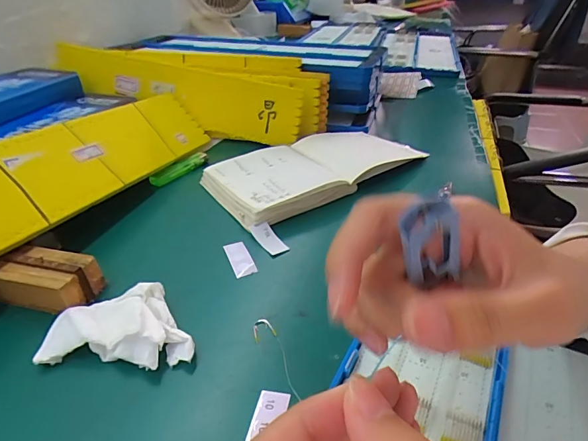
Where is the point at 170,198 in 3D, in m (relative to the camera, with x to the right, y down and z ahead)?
(-0.137, -0.024, 0.462)

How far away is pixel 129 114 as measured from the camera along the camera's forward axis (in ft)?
1.58

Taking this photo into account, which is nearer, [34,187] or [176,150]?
[34,187]

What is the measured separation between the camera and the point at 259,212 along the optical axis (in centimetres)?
38.5

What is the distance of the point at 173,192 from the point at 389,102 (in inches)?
16.43

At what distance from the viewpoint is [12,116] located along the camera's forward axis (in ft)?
1.47

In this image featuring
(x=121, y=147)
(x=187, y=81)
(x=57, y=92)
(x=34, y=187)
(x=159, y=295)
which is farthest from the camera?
(x=187, y=81)

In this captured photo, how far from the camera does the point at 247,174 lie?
450 millimetres

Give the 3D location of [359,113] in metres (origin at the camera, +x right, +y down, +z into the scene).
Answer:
(0.100, -0.161, 0.605)

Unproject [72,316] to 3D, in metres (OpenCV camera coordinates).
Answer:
(-0.154, 0.067, 0.293)

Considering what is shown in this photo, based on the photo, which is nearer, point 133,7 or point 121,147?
point 121,147

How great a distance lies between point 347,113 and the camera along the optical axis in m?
0.61

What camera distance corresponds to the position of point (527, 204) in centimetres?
96.9

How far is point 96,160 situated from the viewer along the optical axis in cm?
41.5

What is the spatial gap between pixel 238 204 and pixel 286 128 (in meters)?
0.17

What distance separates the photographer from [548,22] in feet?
4.95

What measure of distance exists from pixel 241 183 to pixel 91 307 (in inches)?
7.30

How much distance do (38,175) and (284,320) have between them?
250mm

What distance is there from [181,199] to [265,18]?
89.2 cm

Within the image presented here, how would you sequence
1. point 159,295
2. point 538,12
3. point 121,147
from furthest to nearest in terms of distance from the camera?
point 538,12
point 121,147
point 159,295

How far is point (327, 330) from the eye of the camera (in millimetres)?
290

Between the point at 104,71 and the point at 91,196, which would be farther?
the point at 104,71

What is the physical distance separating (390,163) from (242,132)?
214 mm
